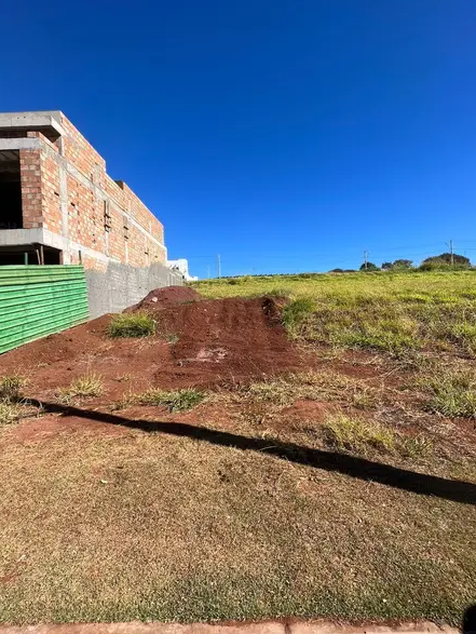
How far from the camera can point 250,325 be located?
34.9ft

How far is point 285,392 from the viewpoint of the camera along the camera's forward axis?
5.28 metres

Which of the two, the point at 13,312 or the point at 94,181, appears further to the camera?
the point at 94,181

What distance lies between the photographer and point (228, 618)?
74.4 inches

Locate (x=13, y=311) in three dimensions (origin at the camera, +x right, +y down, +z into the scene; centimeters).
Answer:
(-468, -11, 821)

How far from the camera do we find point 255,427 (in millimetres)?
4227

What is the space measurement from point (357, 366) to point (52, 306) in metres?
7.49

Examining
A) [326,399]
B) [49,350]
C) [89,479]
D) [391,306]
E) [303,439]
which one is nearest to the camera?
[89,479]

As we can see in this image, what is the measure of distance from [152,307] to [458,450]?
1193cm

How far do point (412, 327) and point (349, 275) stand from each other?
23.5 meters

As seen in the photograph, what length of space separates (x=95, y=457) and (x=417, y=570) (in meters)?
2.69

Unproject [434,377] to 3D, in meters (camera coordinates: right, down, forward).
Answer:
(2.89, 0.89, 5.77)

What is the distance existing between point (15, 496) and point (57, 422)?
5.31ft

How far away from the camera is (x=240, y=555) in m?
2.29

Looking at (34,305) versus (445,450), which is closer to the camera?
(445,450)

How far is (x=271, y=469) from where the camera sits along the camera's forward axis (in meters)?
3.31

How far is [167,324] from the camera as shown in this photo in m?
10.8

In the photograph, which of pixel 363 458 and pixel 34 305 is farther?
pixel 34 305

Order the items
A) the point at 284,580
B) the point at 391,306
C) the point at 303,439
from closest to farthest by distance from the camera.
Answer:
1. the point at 284,580
2. the point at 303,439
3. the point at 391,306

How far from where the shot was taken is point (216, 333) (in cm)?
1000

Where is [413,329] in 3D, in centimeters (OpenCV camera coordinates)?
(384, 28, 855)

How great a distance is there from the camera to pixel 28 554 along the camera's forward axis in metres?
2.34

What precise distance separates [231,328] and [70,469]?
287 inches
